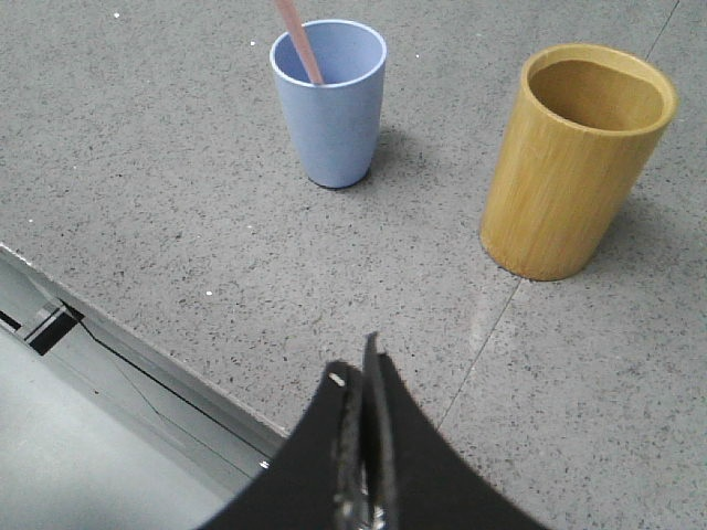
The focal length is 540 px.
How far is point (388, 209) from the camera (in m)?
0.42
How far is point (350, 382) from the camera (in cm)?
10.0
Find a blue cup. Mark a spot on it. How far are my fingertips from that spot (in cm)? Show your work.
Where the fingertips would meet: at (364, 401), depth ≈ 11.7 cm
Blue cup: at (333, 118), depth ≈ 36.4 cm
Forward = object depth - fingertip depth = 36.4 - 11.7 = 24.7 cm
Right of the fingertips ≈ -1.4 cm
Down from the fingertips ≈ -12.1 cm
Distance = √(forward² + right² + down²) = √(24.7² + (-1.4)² + (-12.1)²) = 27.5 cm
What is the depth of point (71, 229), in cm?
41.6
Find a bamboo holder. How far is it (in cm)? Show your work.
Location: (592, 113)
Edge pixels: (498, 263), (621, 52)
Apparent size = √((621 - 498)² + (263 - 52)²) = 244 px
True size ≈ 14.8 cm
Depth = focal length × true size / apparent size = 540 × 14.8 / 244 = 32.8 cm
